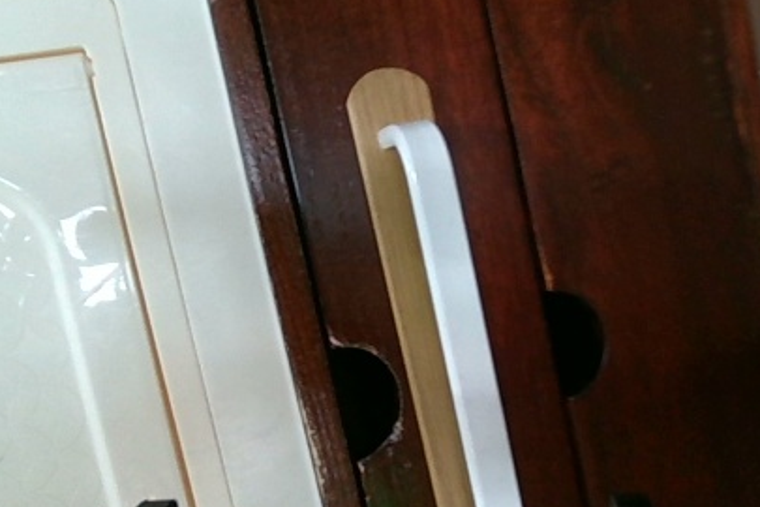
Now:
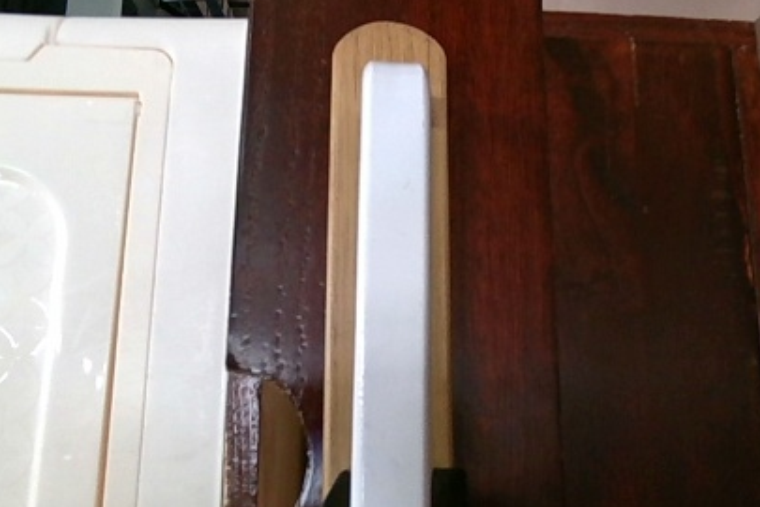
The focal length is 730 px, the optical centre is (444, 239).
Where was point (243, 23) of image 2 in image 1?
out of view
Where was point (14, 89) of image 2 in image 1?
out of view
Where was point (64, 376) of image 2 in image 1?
[105, 383]
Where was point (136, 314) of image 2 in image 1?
[164, 301]
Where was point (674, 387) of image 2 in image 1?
[691, 249]
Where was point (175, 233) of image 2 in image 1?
[181, 204]
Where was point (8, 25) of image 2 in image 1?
out of view
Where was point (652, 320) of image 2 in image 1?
[666, 192]
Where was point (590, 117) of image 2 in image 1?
out of view
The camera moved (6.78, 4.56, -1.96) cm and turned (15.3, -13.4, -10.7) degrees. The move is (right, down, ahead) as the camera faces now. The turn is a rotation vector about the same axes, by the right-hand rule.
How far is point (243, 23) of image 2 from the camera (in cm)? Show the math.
Match in image 1: out of view, so can't triangulate
Estimated depth ≈ 28.8 cm
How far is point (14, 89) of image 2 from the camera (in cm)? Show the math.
Match in image 1: out of view, so can't triangulate
Estimated depth ≈ 27.7 cm
